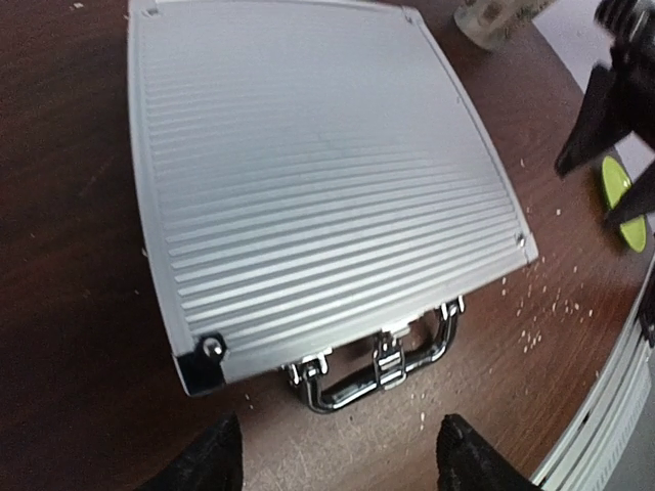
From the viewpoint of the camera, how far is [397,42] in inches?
7.63

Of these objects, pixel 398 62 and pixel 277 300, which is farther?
pixel 398 62

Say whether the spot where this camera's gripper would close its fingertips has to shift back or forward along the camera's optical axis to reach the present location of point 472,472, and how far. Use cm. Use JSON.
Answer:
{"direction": "back", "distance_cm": 2.8}

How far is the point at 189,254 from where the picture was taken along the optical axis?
117 mm

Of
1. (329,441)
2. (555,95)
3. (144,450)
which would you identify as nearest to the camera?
(144,450)

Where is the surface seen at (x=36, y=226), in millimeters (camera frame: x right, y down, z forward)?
(-168, -16, 142)

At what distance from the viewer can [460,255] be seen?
162 millimetres

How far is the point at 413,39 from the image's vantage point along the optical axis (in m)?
0.203

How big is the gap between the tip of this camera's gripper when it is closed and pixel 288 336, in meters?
0.042

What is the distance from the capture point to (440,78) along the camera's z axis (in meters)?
0.198

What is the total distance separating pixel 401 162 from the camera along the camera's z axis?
164 millimetres

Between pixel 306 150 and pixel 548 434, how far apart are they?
0.988 feet

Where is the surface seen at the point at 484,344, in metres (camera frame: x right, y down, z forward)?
(0.110, 0.065, 0.233)

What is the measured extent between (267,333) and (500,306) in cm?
20.2

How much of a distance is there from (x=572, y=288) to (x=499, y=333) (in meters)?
0.132

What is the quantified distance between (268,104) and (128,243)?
0.341 ft

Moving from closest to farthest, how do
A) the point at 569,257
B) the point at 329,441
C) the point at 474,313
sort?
1. the point at 329,441
2. the point at 474,313
3. the point at 569,257

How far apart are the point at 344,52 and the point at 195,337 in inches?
6.49

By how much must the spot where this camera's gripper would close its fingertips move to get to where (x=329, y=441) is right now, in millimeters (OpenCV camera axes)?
(-5, 51, 81)

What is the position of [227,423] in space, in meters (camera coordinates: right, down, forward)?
(-0.030, 0.046, 0.084)

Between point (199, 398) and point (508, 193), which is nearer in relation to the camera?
point (199, 398)

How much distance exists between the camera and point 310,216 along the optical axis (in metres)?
0.138

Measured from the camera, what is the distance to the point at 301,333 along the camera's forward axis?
0.408ft

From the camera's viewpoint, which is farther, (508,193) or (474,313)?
(474,313)

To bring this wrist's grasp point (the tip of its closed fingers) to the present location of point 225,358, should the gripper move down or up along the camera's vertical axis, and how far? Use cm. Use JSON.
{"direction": "up", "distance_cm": 1.7}

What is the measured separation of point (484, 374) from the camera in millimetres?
226

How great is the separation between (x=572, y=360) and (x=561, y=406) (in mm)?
48
